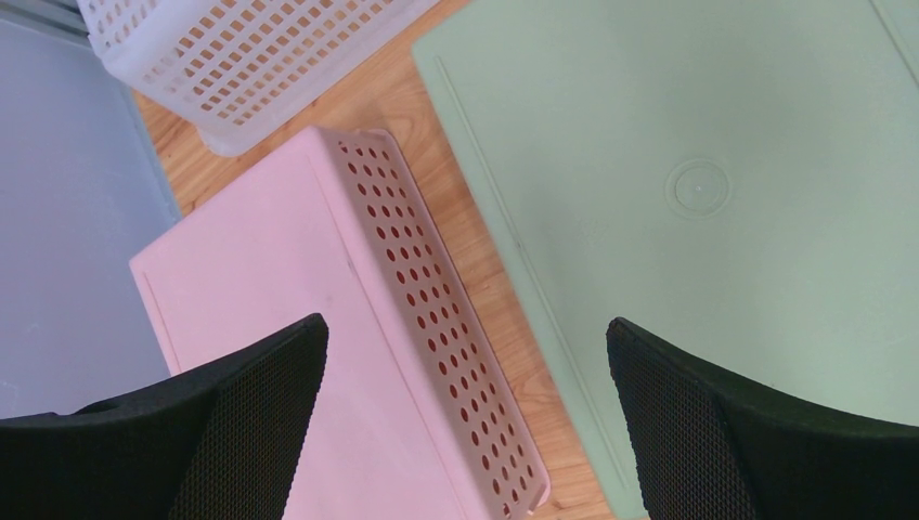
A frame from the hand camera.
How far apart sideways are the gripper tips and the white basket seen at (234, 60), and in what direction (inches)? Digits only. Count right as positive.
-6.6

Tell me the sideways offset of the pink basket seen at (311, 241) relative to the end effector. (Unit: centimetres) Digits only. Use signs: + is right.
-9.3

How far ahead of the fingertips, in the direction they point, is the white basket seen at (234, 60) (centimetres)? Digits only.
23.3

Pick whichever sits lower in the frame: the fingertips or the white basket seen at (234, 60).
the fingertips

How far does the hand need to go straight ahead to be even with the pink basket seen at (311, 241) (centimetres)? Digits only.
10.5

